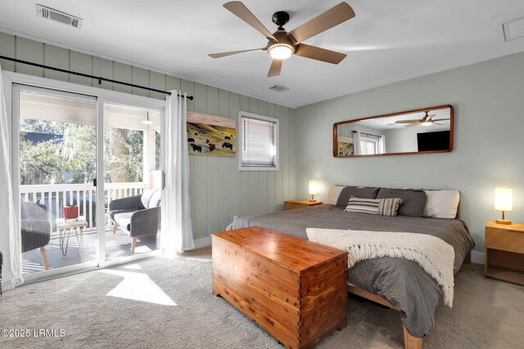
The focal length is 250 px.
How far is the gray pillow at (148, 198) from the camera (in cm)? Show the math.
Opposite edges: (152, 189), (144, 208)
Physical span ≈ 28.2 cm
Span in the image = √((152 - 144)² + (208 - 189)²) = 21 px
Depth = focal length × physical span / span in the image = 250 × 28.2 / 21 = 335.7 cm
